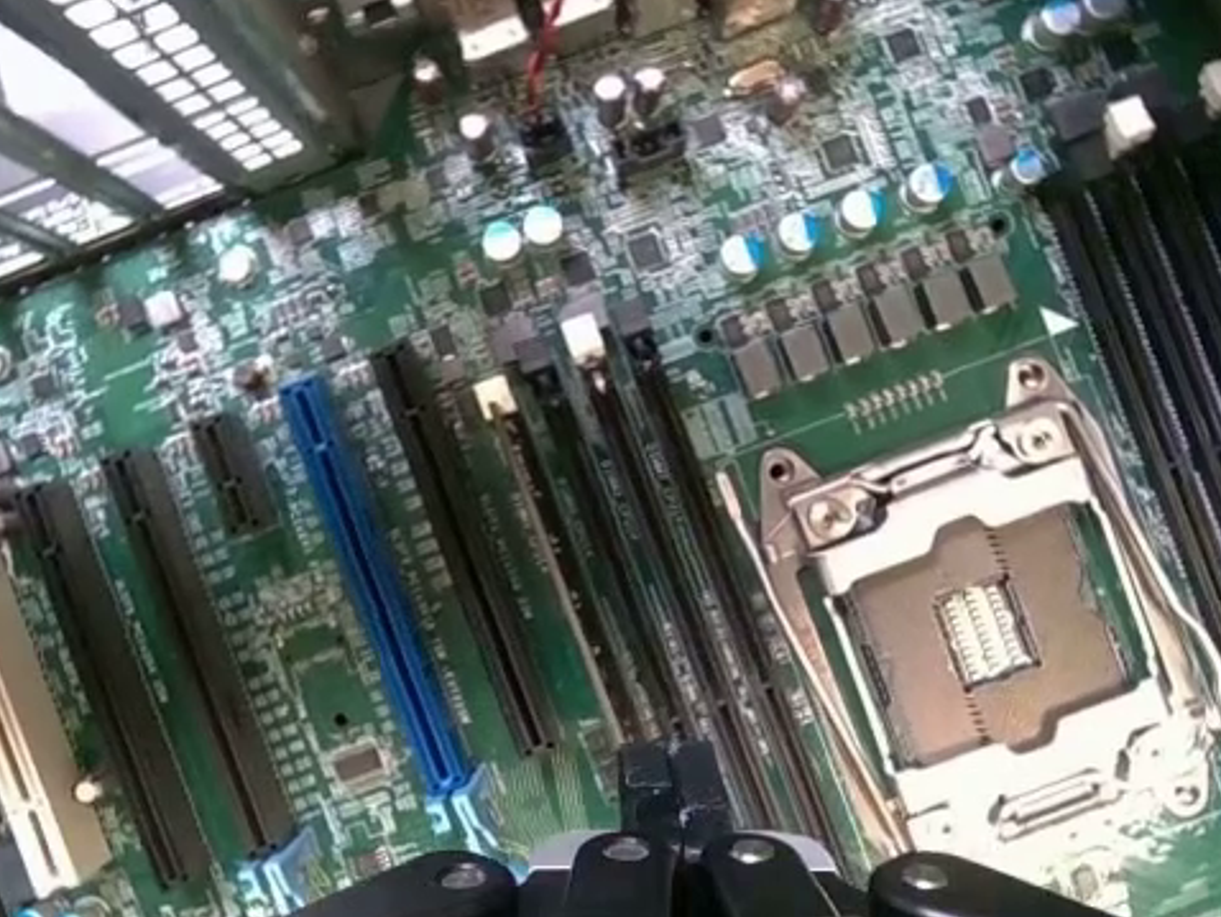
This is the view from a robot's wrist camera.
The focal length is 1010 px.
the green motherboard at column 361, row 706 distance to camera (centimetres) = 21.6
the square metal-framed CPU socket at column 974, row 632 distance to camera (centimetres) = 21.1
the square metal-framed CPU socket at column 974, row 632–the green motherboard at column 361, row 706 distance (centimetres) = 13.1
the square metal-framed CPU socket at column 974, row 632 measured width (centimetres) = 7.0
